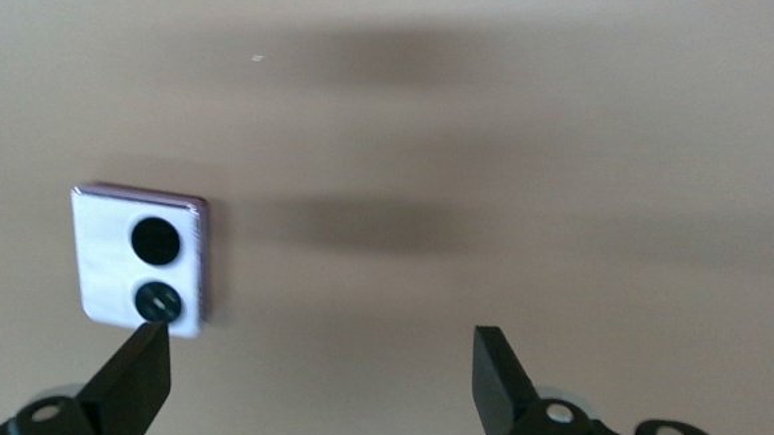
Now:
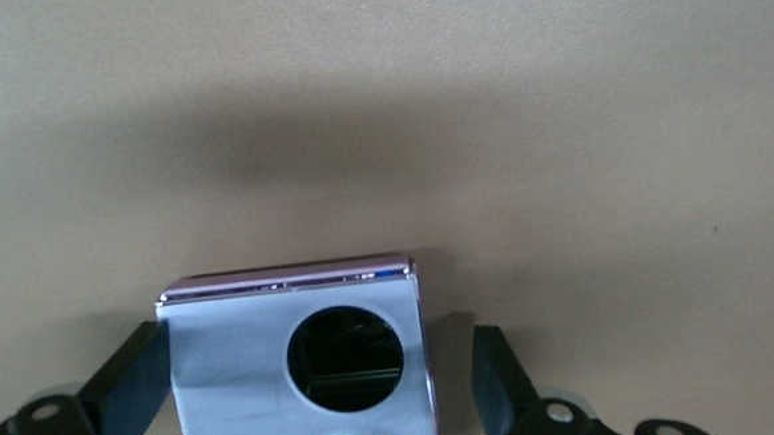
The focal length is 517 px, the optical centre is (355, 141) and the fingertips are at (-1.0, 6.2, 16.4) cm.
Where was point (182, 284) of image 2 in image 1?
[90, 184]
